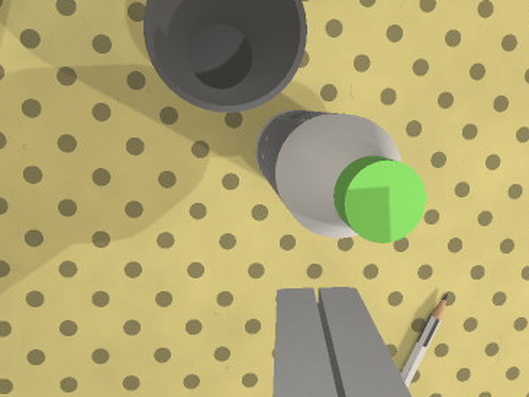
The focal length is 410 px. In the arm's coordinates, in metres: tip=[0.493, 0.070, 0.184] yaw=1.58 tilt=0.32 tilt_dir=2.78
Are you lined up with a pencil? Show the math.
Pencil: at (422, 342)
Spot straight below the gripper: (238, 155)
Error right in the picture ~ 0.140 m
Error up in the picture ~ -0.154 m
Picture right, in the arm's axes = (cos(yaw), sin(yaw)) = (cos(1.58), sin(1.58)) = (-0.009, 1.000)
Picture up, in the arm's axes = (-sin(yaw), cos(yaw)) = (-1.000, -0.009)
Move = error right * picture right + error up * picture up = 0.140 * (-0.009, 1.000) + (-0.154) * (-1.000, -0.009) = (0.153, 0.141) m
New position = tip + move = (0.493, 0.070) + (0.153, 0.141) = (0.646, 0.211) m
Distance to move = sqrt(0.153**2 + 0.141**2) = 0.208 m
Lined up (within 0.02 m)? 0.208 >= 0.02, so no
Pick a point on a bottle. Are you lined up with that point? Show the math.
Bottle: at (319, 165)
Spot straight below the gripper: (238, 155)
Error right in the picture ~ 0.024 m
Error up in the picture ~ 0.011 m (as if seen from straight overhead; perspective puts the point's pixel below the landing spot)
Picture right, in the arm's axes = (cos(yaw), sin(yaw)) = (cos(1.58), sin(1.58)) = (-0.009, 1.000)
Picture up, in the arm's axes = (-sin(yaw), cos(yaw)) = (-1.000, -0.009)
Move = error right * picture right + error up * picture up = 0.024 * (-0.009, 1.000) + 0.011 * (-1.000, -0.009) = (-0.011, 0.024) m
New position = tip + move = (0.493, 0.070) + (-0.011, 0.024) = (0.482, 0.094) m
Distance to move = sqrt((-0.011)**2 + 0.024**2) = 0.026 m
Lined up (within 0.02 m)? 0.026 >= 0.02, so no
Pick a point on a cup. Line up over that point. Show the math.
Cup: at (225, 28)
Spot straight below the gripper: (238, 155)
Error right in the picture ~ -0.007 m
Error up in the picture ~ 0.087 m
Picture right, in the arm's axes = (cos(yaw), sin(yaw)) = (cos(1.58), sin(1.58)) = (-0.009, 1.000)
Picture up, in the arm's axes = (-sin(yaw), cos(yaw)) = (-1.000, -0.009)
Move = error right * picture right + error up * picture up = -0.007 * (-0.009, 1.000) + 0.087 * (-1.000, -0.009) = (-0.087, -0.008) m
New position = tip + move = (0.493, 0.070) + (-0.087, -0.008) = (0.406, 0.062) m
Distance to move = sqrt((-0.087)**2 + (-0.008)**2) = 0.087 m
Lined up before the move (within 0.02 m)? 0.087 >= 0.02, so no
